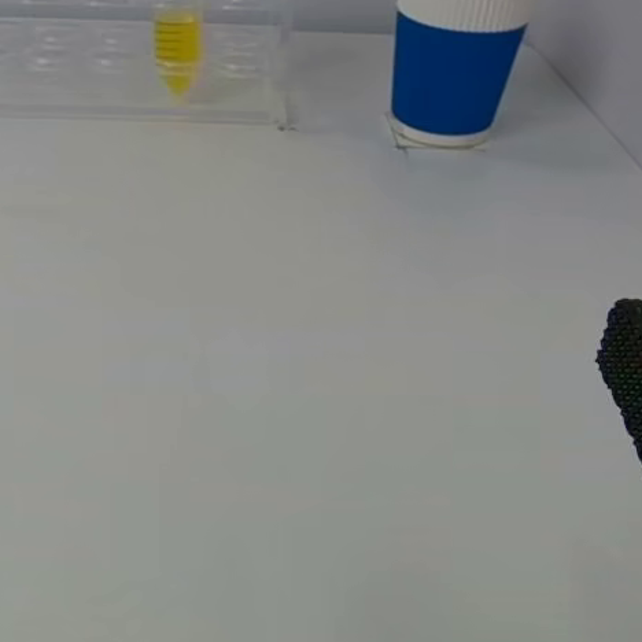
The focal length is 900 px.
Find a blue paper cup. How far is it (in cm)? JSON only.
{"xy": [460, 21], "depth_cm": 45.3}
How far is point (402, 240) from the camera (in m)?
0.420
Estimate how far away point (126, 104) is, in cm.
52.8
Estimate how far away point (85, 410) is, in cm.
32.0
